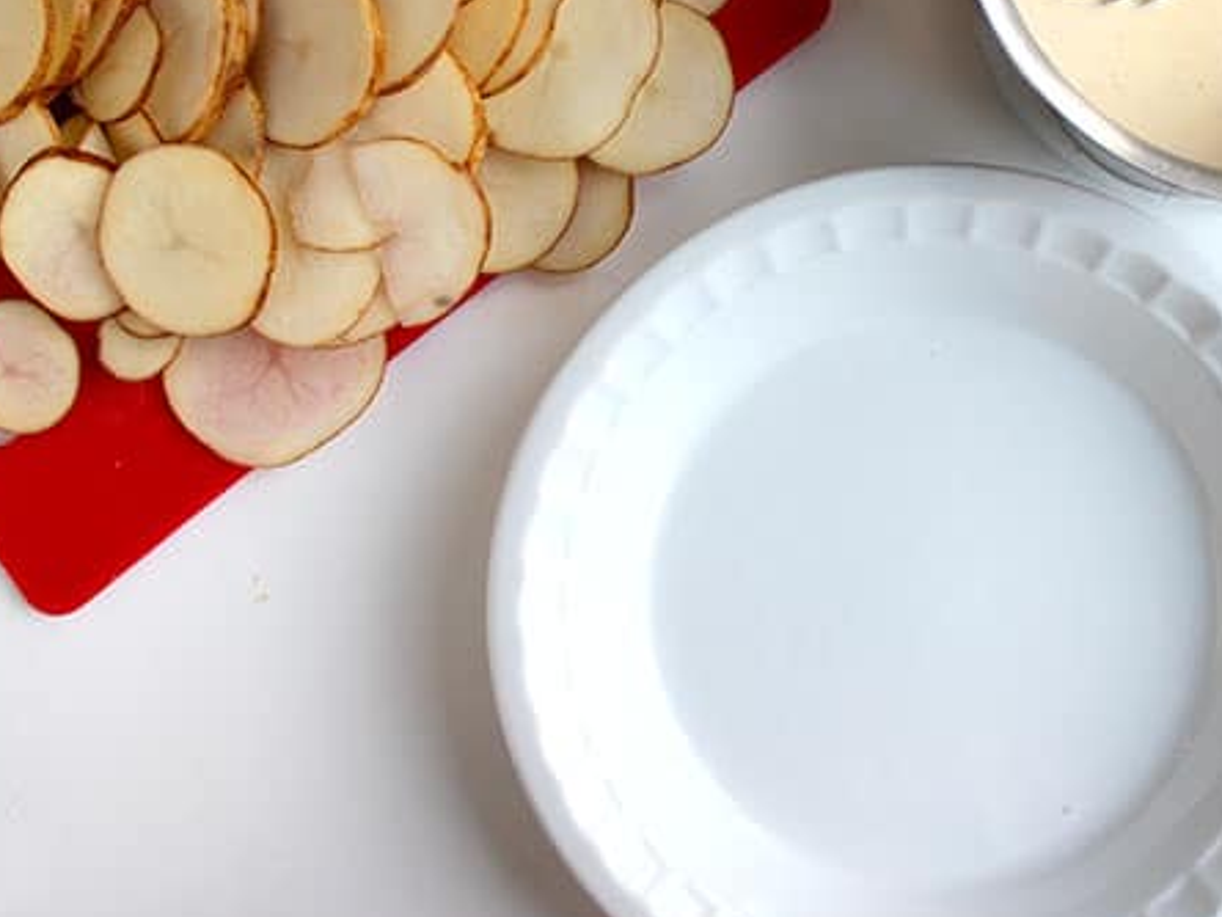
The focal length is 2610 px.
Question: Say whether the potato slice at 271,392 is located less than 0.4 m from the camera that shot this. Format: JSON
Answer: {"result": false}

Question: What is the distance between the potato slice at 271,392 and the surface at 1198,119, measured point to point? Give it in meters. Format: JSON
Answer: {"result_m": 0.288}

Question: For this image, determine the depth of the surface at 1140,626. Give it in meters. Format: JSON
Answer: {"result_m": 0.787}

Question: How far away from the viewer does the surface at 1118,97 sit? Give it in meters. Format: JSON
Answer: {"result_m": 0.730}

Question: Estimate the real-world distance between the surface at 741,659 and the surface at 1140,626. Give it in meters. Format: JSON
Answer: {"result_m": 0.121}

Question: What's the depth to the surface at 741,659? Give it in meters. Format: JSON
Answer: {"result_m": 0.783}

